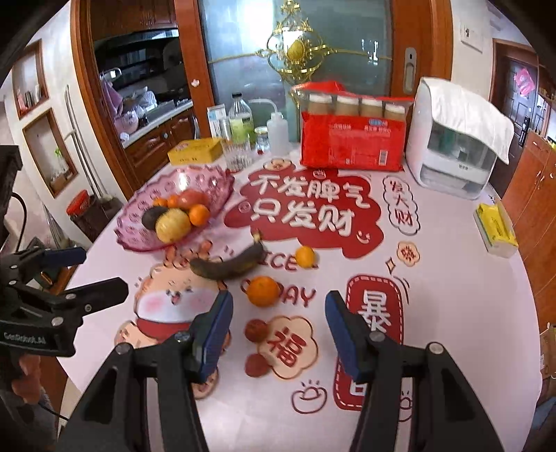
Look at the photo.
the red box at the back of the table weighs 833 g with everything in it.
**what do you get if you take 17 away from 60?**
43

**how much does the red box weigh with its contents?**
833 g

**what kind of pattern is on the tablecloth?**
red and white patches with floral and swirly designs

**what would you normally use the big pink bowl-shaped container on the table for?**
it's normally used for holding food like fruit and vegetables.

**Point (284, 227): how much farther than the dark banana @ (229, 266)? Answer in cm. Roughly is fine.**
8 cm

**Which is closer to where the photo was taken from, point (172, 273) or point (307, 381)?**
Point (307, 381)

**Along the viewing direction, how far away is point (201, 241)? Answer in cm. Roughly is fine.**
40 cm

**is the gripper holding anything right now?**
no, nothing

